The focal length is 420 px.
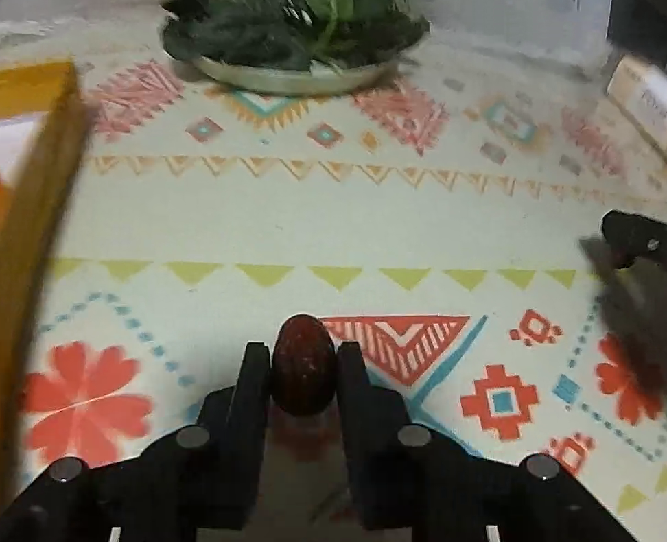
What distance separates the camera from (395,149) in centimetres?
24.4

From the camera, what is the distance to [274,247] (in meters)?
0.19

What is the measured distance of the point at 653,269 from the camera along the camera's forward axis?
224 mm

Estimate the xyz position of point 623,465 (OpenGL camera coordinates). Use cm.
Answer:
(13.3, -9.0, -14.4)

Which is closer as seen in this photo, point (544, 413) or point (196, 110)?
point (544, 413)

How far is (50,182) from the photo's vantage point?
162 millimetres

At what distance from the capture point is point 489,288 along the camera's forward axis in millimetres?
192

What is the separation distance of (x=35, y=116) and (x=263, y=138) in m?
0.15

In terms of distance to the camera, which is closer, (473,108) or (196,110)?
(196,110)

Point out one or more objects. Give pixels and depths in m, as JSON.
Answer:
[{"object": "yellow tray", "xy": [32, 219], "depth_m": 0.145}]

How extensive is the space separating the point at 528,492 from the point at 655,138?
44.3cm

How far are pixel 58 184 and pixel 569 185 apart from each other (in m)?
0.31

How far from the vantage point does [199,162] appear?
0.21 meters

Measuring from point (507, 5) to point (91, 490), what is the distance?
0.51 metres

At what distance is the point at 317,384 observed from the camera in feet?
0.38

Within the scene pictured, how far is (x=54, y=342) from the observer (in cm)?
14.0

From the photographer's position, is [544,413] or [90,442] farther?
[544,413]

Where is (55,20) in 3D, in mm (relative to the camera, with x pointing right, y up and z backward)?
(-275, 249, -298)
